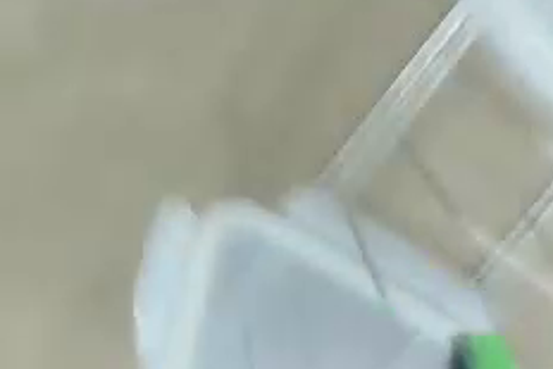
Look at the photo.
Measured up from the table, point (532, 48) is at fifteen centimetres.
